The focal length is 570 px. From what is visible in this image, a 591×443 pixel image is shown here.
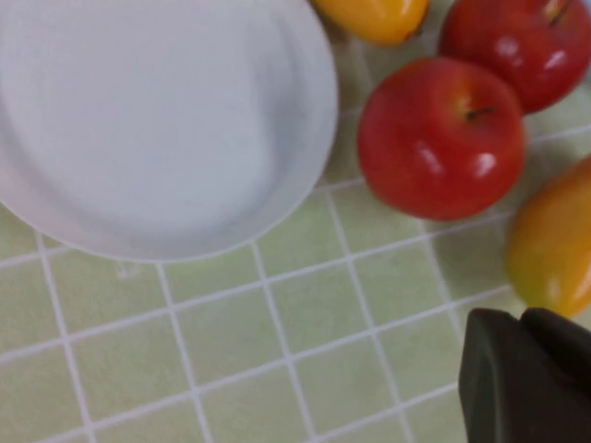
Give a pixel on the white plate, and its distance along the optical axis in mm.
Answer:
[156,119], 292 mm

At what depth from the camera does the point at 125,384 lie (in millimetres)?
261

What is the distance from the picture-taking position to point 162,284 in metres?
0.275

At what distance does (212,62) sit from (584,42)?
192mm

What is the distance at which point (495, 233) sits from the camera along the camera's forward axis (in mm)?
327

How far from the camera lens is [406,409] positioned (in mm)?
291

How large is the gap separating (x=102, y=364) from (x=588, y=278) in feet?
0.758

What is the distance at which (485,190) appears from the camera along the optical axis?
0.868ft

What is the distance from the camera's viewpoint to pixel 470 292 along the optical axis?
0.315 meters

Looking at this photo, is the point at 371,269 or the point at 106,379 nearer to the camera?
the point at 106,379

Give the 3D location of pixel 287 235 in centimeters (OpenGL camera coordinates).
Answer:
(-0.4, -0.7, -29.7)

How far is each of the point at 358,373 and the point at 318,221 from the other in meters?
0.081

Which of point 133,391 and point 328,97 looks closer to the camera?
point 133,391

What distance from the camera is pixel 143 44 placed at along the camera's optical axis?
300mm

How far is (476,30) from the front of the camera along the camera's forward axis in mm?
301

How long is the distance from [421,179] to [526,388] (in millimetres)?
189

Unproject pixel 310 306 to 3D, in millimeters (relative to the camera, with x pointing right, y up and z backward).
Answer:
(7, -43, -291)

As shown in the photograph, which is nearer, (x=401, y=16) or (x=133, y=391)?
(x=133, y=391)
